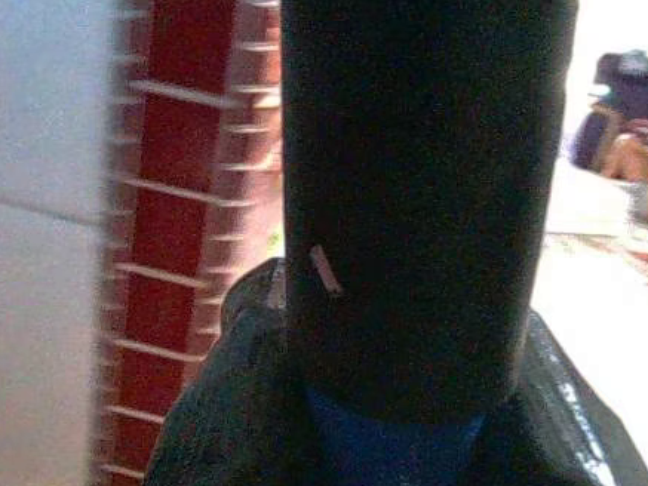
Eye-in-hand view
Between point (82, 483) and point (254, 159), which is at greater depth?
point (82, 483)
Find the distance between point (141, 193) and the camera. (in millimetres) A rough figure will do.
roughly 290 mm
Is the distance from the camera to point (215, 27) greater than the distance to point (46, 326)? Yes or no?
no
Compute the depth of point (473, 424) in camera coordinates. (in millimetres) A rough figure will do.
roughly 61 mm
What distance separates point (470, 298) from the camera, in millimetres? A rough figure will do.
roughly 55 mm
